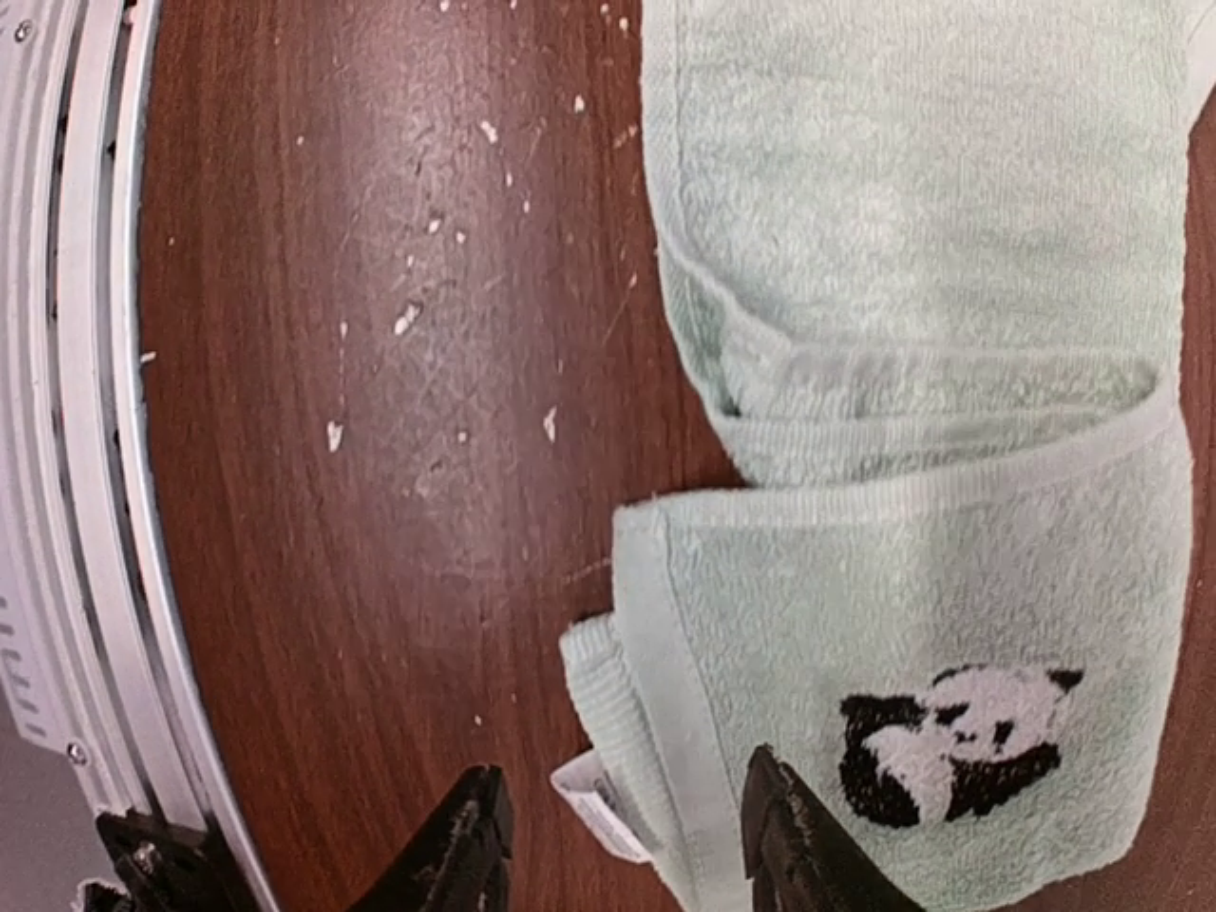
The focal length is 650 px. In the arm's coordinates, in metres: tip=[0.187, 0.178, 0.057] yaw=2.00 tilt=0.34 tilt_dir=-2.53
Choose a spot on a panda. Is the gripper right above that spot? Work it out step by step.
Panda: at (947, 751)
Spot straight below the gripper: (639, 689)
Gap right in the picture ≈ 0.070 m
Gap up in the picture ≈ -0.015 m
Picture right, in the arm's axes = (cos(yaw), sin(yaw)) = (cos(2.00), sin(2.00)) = (-0.416, 0.909)
Picture up, in the arm's axes = (-sin(yaw), cos(yaw)) = (-0.909, -0.416)
Move = gap right × picture right + gap up × picture up = 0.070 × (-0.416, 0.909) + (-0.015) × (-0.909, -0.416) = (-0.015, 0.070) m
Target = tip + move = (0.187, 0.178) + (-0.015, 0.070) = (0.172, 0.248) m
Distance to move = √((-0.015)² + 0.070²) = 0.072 m
Lined up (within 0.02 m)? 0.072 ≥ 0.02, so no
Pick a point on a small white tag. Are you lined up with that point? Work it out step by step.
Small white tag: at (580, 779)
Spot straight below the gripper: (639, 689)
Gap right in the picture ≈ -0.014 m
Gap up in the picture ≈ -0.026 m
Picture right, in the arm's axes = (cos(yaw), sin(yaw)) = (cos(2.00), sin(2.00)) = (-0.416, 0.909)
Picture up, in the arm's axes = (-sin(yaw), cos(yaw)) = (-0.909, -0.416)
Move = gap right × picture right + gap up × picture up = -0.014 × (-0.416, 0.909) + (-0.026) × (-0.909, -0.416) = (0.029, -0.002) m
Target = tip + move = (0.187, 0.178) + (0.029, -0.002) = (0.216, 0.176) m
Distance to move = √(0.029² + (-0.002)²) = 0.029 m
Lined up (within 0.02 m)? 0.029 ≥ 0.02, so no
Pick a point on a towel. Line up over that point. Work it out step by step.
Towel: at (918, 200)
Spot straight below the gripper: (639, 689)
Gap right in the picture ≈ 0.061 m
Gap up in the picture ≈ 0.105 m
Picture right, in the arm's axes = (cos(yaw), sin(yaw)) = (cos(2.00), sin(2.00)) = (-0.416, 0.909)
Picture up, in the arm's axes = (-sin(yaw), cos(yaw)) = (-0.909, -0.416)
Move = gap right × picture right + gap up × picture up = 0.061 × (-0.416, 0.909) + 0.105 × (-0.909, -0.416) = (-0.121, 0.012) m
Target = tip + move = (0.187, 0.178) + (-0.121, 0.012) = (0.066, 0.190) m
Distance to move = √((-0.121)² + 0.012²) = 0.122 m
Lined up already (within 0.02 m)? 0.122 ≥ 0.02, so no
